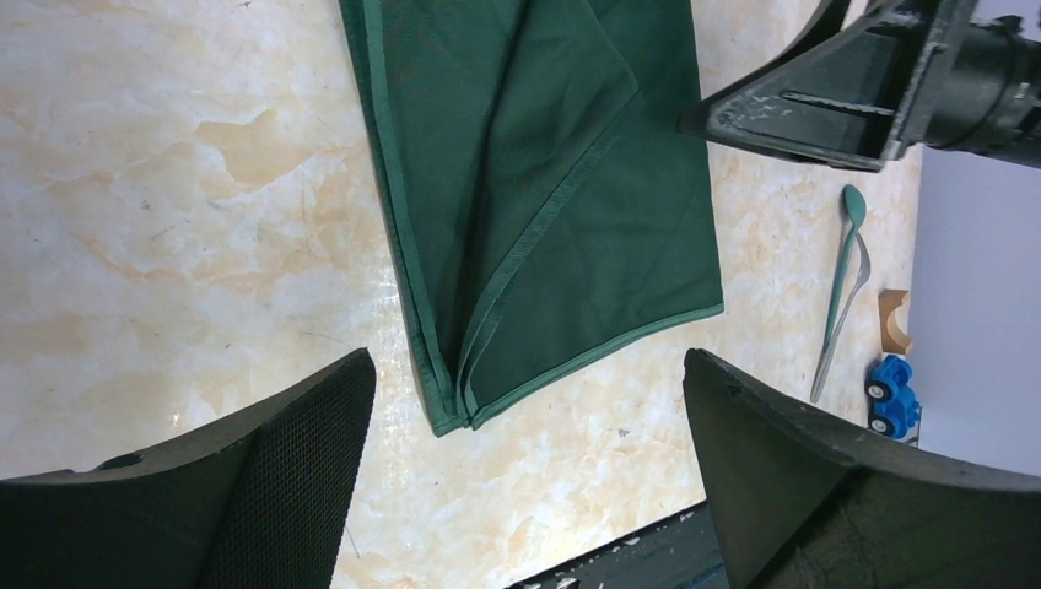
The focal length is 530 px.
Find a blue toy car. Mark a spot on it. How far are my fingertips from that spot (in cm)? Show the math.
Where the fingertips would meet: at (529, 363), depth: about 14.9 cm
Blue toy car: at (894, 411), depth: about 61.7 cm
Forward = object depth - fingertip depth = 61.7 - 14.9 = 46.8 cm
Right of the fingertips: about 43.0 cm
Down from the fingertips: about 11.9 cm
Straight-line distance = sqrt(forward^2 + right^2 + down^2) = sqrt(46.8^2 + 43.0^2 + 11.9^2) = 64.7 cm
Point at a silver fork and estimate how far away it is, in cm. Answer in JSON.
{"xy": [862, 246], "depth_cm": 58.5}
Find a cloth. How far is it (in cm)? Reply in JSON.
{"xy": [526, 92], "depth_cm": 29.6}
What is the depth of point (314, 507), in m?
0.11
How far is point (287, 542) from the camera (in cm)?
9.5
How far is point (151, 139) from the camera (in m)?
0.20
